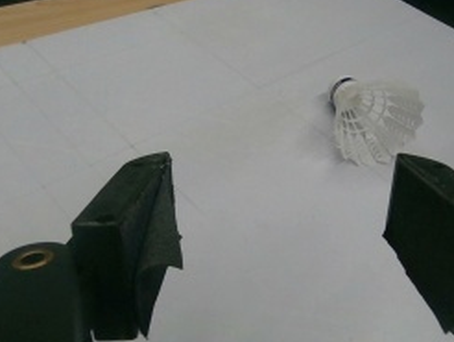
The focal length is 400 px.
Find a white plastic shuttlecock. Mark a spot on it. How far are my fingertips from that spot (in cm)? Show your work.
Where the fingertips would meet: pixel (280, 191), depth ≈ 10.8 cm
White plastic shuttlecock: pixel (377, 106), depth ≈ 29.0 cm
Ahead = object depth - fingertip depth = 29.0 - 10.8 = 18.2 cm
Right of the fingertips ≈ 7.8 cm
Down from the fingertips ≈ -7.0 cm
Total distance = √(ahead² + right² + down²) = √(18.2² + 7.8² + (-7.0)²) = 21.0 cm
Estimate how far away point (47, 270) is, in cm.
7.0
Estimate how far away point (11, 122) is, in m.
0.262
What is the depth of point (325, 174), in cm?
27.7
